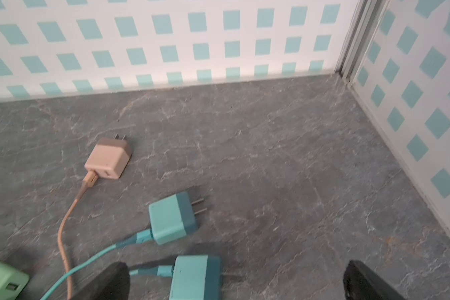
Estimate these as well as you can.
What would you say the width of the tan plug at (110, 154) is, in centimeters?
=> 4.6 centimeters
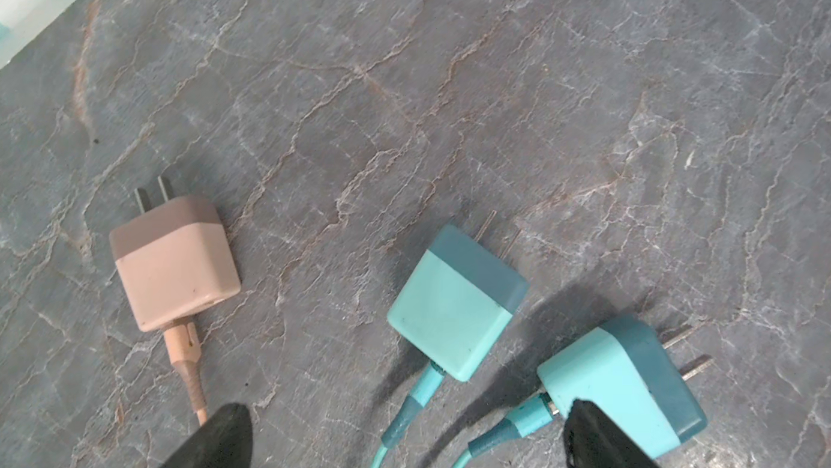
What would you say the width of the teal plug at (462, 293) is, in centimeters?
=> 4.1 centimeters
